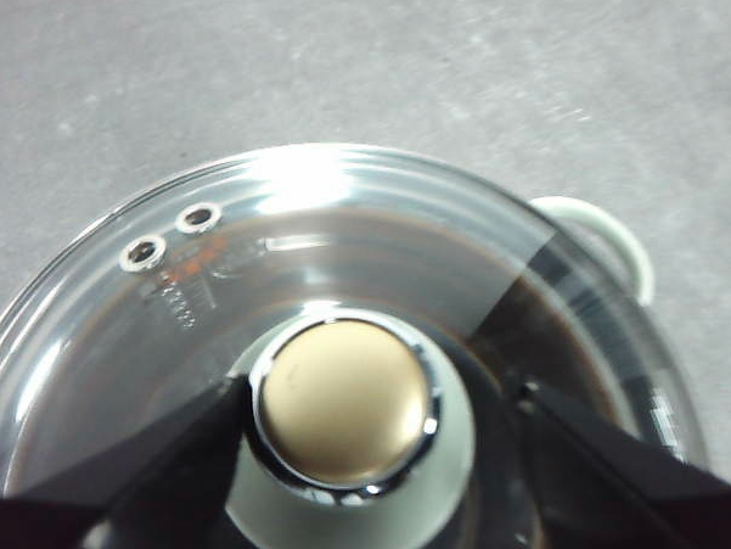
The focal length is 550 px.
Query: Depth of pixel <253, 446> from the viewer? No need to be exact. Tell me briefly.
Result: Approximately 12 cm.
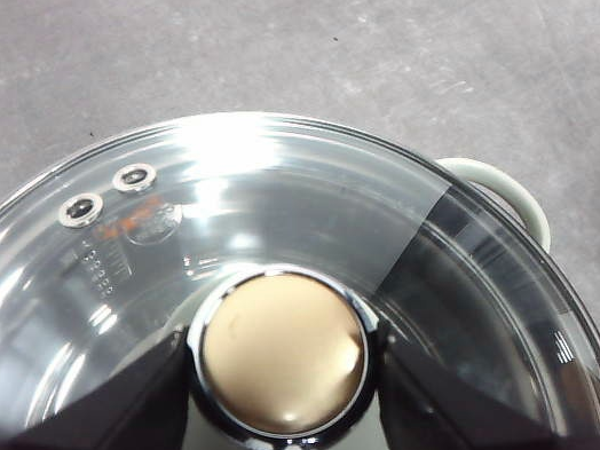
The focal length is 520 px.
Query: Depth of the knob located at <284, 354> from the viewer? No need to be exact. Tell me briefly.
Result: Approximately 11 cm.
